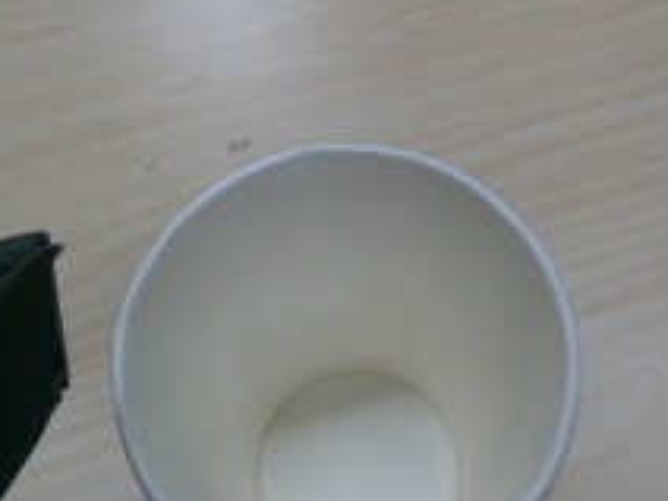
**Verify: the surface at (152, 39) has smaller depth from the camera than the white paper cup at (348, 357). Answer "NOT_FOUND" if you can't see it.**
No.

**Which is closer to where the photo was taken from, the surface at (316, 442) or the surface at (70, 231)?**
The surface at (316, 442).

